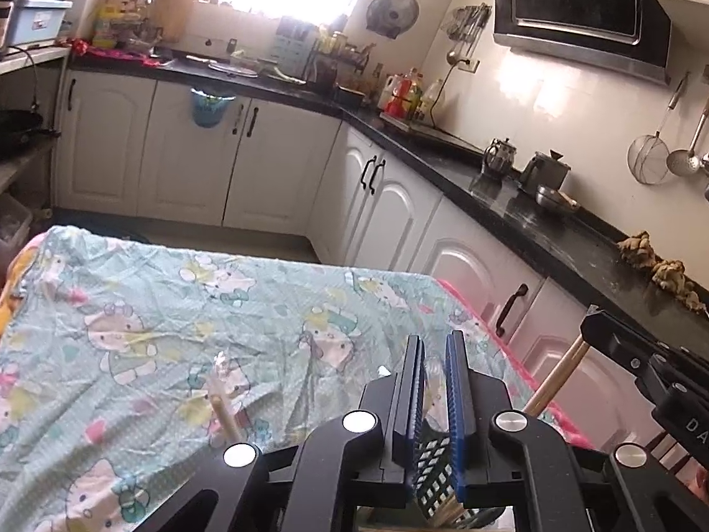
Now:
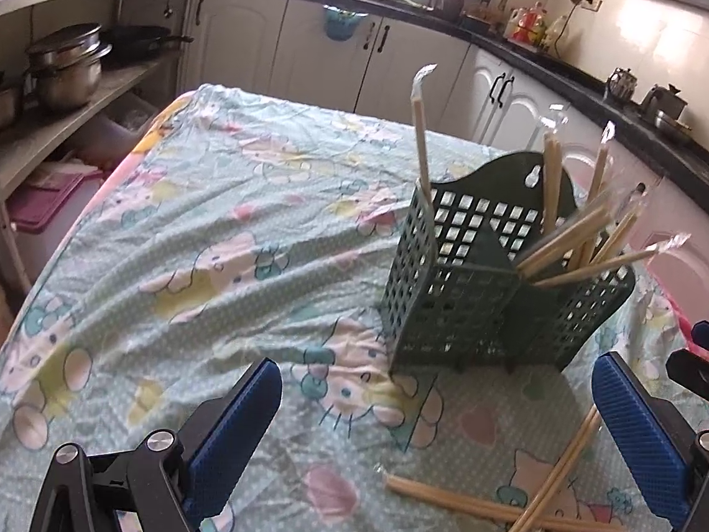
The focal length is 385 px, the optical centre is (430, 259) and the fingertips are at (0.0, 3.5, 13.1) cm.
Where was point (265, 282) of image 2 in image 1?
[134, 524]
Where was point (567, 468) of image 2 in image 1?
out of view
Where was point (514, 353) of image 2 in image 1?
out of view
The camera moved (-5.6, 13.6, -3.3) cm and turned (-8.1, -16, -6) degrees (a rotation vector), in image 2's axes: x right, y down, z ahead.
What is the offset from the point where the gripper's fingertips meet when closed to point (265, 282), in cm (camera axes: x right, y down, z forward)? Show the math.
In image 1: (134, 524)
Lens distortion: too large to triangulate
Depth: about 28.4 cm
Right of the camera: about -13.1 cm
Down from the camera: about 1.9 cm
Offset = (right, down, depth) - fingertips = (-13.1, 1.9, 28.4) - (0.0, 3.5, 13.1) = (-13.1, -1.6, 15.3) cm
Between the fingers? no
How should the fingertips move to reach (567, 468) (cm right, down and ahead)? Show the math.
In image 1: out of view, so can't triangulate
Depth: about 24.3 cm
Right of the camera: about 10.2 cm
Down from the camera: about 15.7 cm
Offset = (right, down, depth) - fingertips = (10.2, 15.7, 24.3) - (0.0, 3.5, 13.1) = (10.2, 12.2, 11.2) cm
Between the fingers? no
